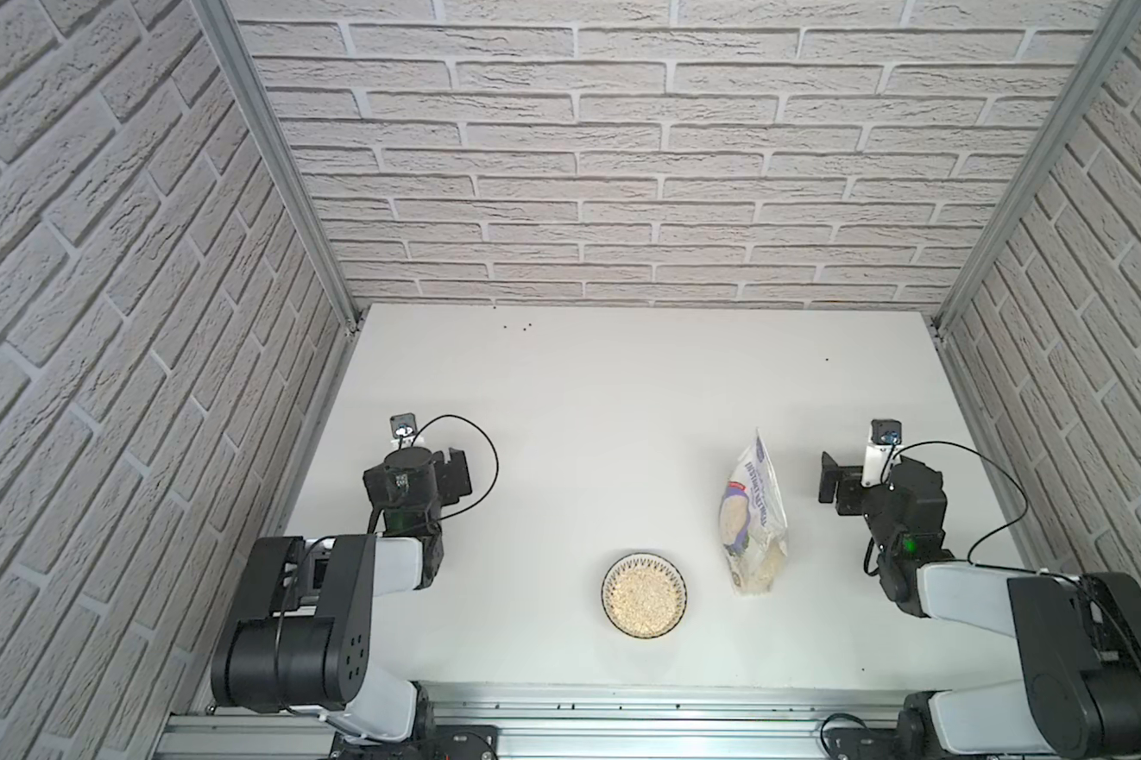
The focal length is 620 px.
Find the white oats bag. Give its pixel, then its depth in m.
(753, 518), 0.812 m
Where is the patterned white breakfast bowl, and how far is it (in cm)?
(644, 594), 83.0 cm
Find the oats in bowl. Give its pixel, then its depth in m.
(644, 597), 0.828 m
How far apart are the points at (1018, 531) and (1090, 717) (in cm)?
61.4
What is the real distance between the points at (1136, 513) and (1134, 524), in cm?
1.5
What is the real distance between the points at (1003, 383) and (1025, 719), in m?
0.724
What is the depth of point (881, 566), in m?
0.720
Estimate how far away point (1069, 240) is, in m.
0.936
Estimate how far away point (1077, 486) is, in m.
0.913
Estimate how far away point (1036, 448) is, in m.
1.001
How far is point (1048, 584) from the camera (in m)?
0.486
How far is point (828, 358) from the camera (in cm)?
116.7
